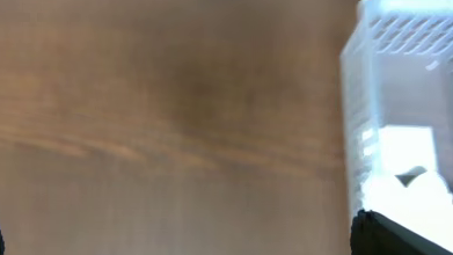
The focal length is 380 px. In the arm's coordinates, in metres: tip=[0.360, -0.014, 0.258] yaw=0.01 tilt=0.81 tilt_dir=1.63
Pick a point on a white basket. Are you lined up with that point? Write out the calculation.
White basket: at (439, 67)
Spot straight below the gripper: (188, 236)
Gap right in the picture ≈ 0.261 m
Gap up in the picture ≈ 0.163 m
Picture right, in the arm's axes = (cos(yaw), sin(yaw)) = (cos(0.01), sin(0.01)) = (1.000, 0.010)
Picture up, in the arm's axes = (-sin(yaw), cos(yaw)) = (-0.010, 1.000)
Move = gap right × picture right + gap up × picture up = 0.261 × (1.000, 0.010) + 0.163 × (-0.010, 1.000) = (0.259, 0.166) m
New position = tip + move = (0.360, -0.014) + (0.259, 0.166) = (0.619, 0.152) m
Distance to move = √(0.259² + 0.166²) = 0.308 m
Lined up (within 0.02 m)? 0.308 ≥ 0.02, so no
